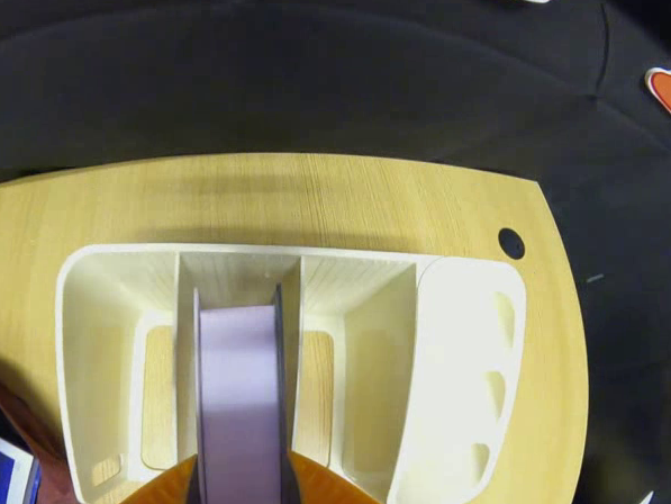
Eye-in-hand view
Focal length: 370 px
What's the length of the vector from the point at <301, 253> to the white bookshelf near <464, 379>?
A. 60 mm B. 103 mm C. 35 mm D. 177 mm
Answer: D
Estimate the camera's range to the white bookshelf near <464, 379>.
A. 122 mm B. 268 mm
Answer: B
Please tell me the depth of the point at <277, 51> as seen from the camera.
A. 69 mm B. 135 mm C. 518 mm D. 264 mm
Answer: D
